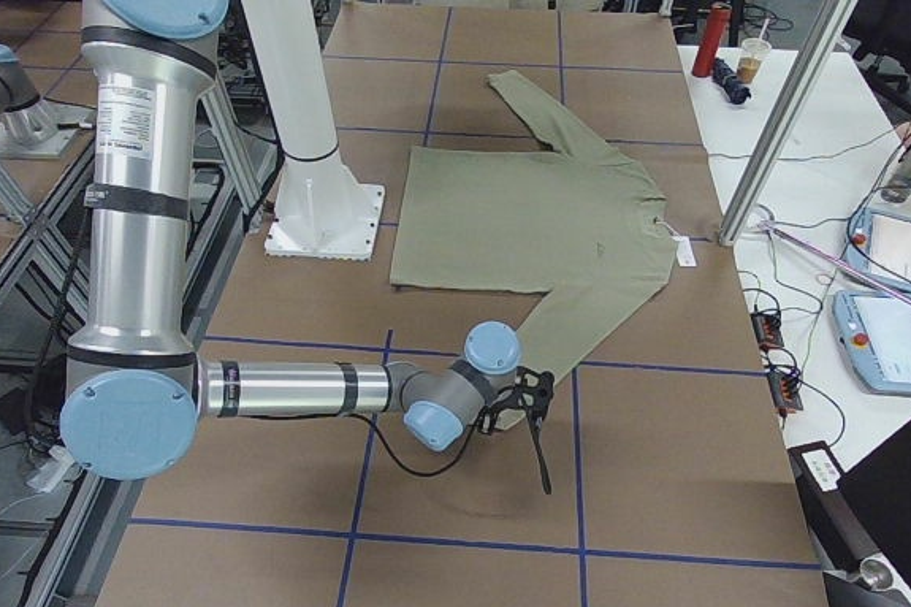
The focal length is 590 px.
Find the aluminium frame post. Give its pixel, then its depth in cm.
(824, 35), 102.7 cm
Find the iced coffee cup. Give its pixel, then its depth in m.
(754, 51), 2.007 m
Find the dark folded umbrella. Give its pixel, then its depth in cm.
(723, 73), 204.1 cm
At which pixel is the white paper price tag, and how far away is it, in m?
(685, 254), 1.419 m
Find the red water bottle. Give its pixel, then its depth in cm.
(715, 29), 194.5 cm
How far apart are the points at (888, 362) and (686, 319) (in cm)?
48.0
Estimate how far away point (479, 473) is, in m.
1.09
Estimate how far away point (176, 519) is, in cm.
103.8
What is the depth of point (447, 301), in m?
1.34
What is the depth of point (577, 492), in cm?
106.7
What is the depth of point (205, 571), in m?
0.98
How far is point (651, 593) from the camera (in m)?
0.97
